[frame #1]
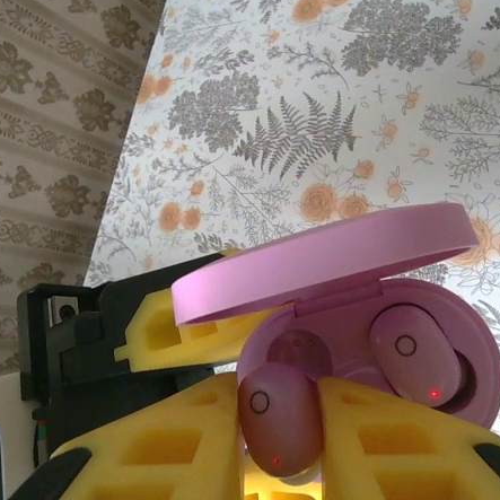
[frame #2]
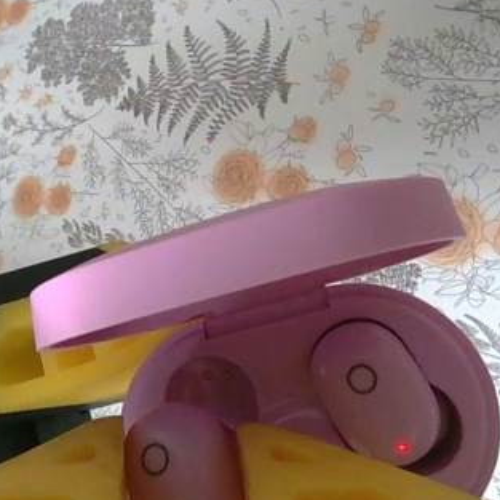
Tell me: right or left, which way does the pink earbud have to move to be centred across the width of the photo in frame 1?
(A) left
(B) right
A
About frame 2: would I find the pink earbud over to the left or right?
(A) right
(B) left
A
